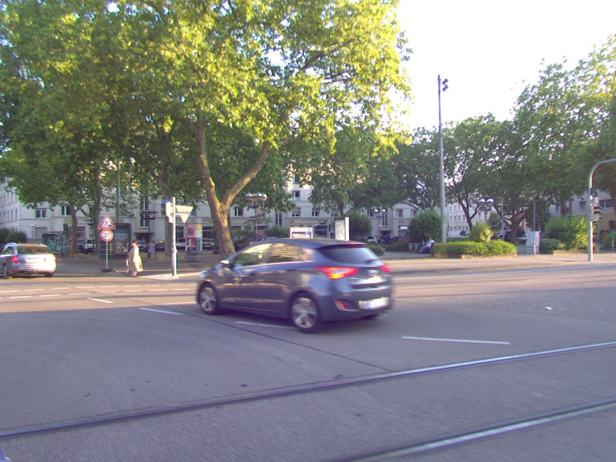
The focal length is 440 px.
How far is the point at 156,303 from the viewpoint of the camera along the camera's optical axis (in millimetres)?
10841

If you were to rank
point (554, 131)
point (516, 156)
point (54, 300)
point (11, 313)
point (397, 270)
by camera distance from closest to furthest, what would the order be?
point (397, 270)
point (11, 313)
point (54, 300)
point (554, 131)
point (516, 156)

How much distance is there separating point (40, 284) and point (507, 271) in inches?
811

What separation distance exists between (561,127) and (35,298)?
2072 inches

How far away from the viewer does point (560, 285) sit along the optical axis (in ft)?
44.7

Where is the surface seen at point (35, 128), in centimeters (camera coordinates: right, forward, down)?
(-1633, 2733, -600)

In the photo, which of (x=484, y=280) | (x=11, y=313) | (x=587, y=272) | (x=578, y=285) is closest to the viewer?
(x=11, y=313)

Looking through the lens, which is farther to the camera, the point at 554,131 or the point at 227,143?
the point at 554,131

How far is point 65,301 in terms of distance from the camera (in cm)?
1153

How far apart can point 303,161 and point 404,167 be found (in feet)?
98.2

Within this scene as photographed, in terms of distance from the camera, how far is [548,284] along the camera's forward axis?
47.1 ft

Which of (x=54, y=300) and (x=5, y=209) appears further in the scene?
(x=5, y=209)

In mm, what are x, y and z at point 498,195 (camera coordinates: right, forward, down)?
(25347, 57141, -4596)

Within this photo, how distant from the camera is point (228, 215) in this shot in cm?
2582

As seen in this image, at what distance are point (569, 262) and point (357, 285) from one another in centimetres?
2478

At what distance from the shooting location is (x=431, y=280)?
6.67m

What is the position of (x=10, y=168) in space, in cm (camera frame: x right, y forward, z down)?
(-2332, 3589, -476)

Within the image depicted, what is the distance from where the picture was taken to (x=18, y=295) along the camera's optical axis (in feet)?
44.6

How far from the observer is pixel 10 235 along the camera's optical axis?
226 ft

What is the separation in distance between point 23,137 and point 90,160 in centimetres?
916

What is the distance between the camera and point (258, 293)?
7550mm

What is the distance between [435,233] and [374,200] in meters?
26.0

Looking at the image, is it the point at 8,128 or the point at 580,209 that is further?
the point at 580,209
